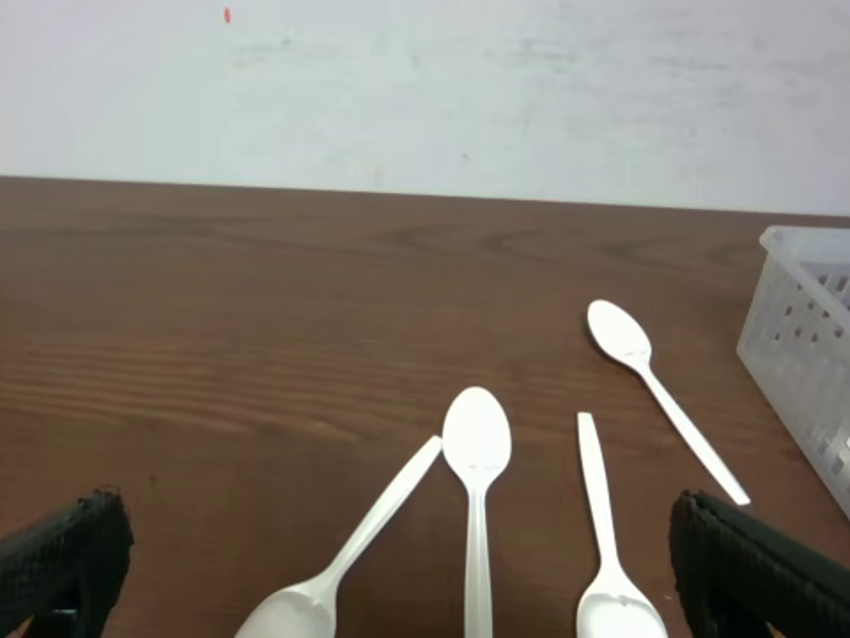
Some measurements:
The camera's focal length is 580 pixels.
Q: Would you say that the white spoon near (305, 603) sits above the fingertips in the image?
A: Nope
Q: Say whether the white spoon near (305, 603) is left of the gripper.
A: Yep
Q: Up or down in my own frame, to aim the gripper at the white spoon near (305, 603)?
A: down
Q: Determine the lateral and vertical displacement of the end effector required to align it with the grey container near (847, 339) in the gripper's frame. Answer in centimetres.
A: 22.2 right, then 5.9 down
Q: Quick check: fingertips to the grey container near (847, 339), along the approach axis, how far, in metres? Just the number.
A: 0.175
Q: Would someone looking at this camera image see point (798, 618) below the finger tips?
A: Yep
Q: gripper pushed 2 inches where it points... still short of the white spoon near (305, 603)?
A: Yep
